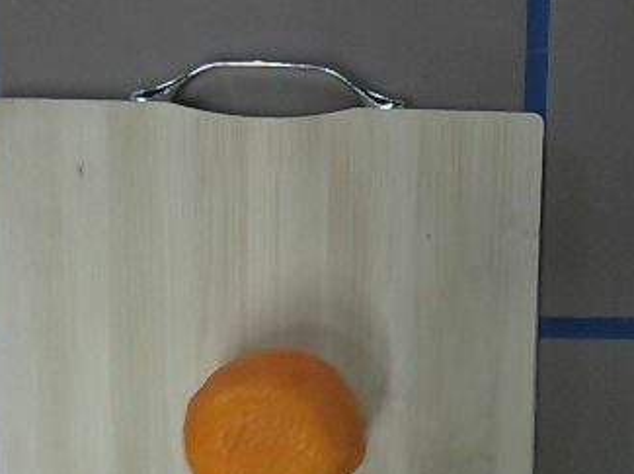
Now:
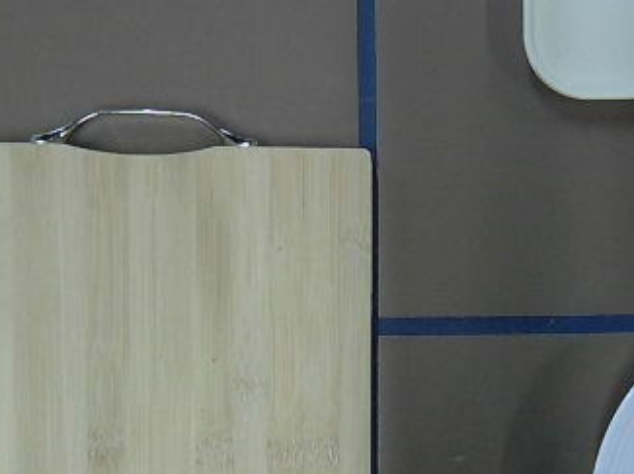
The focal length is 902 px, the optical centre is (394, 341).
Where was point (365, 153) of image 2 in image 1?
[537, 119]
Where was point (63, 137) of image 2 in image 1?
[168, 94]
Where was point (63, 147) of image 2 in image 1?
[169, 107]
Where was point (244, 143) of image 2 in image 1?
[388, 104]
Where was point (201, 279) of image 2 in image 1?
[334, 271]
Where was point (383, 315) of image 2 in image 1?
[547, 314]
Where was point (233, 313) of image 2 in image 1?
[371, 311]
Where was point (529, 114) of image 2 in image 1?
out of view
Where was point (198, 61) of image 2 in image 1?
out of view
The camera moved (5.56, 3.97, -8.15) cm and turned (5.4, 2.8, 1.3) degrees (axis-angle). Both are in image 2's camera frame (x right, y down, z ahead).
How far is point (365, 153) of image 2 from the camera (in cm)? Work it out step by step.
In image 1: (537, 119)
Lens distortion: small
With the camera's turn undone = (537, 119) rotated by (-5.4, -2.8, -1.3) degrees = (486, 206)
Parallax in x = 486 - 365 = 121 px
Pixels from centre = 486 - 394 = 92 px
Depth = (focal length * move right - pixels from centre * move ahead) / parallax = (902 * 5.56 - 92 * (-8.15)) / 121 = (5015.12 - (-749.8)) / 121 = 5764.92 / 121 = 47.6 cm
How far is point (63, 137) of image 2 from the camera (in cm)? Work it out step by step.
In image 1: (168, 94)
Lens distortion: small
With the camera's turn undone = (168, 94) rotated by (-5.4, -2.8, -1.3) degrees = (121, 186)
Parallax in x = 121 - 63 = 58 px
Pixels from centre = 121 - 394 = -273 px
Depth = (focal length * move right - pixels from centre * move ahead) / parallax = (902 * 5.56 - (-273) * (-8.15)) / 58 = (5015.12 - 2224.95) / 58 = 2790.17 / 58 = 48.1 cm
